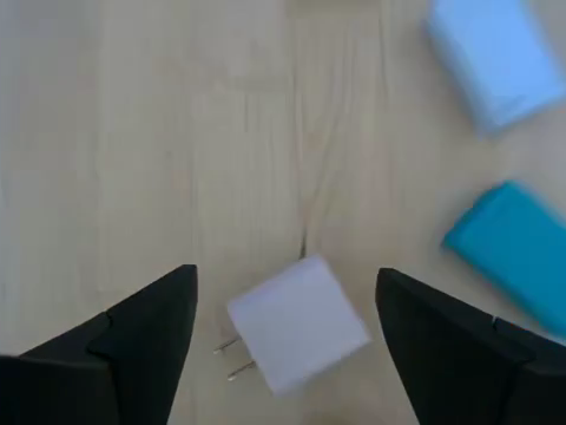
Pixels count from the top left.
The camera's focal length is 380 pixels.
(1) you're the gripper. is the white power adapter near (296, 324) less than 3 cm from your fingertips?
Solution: Nope
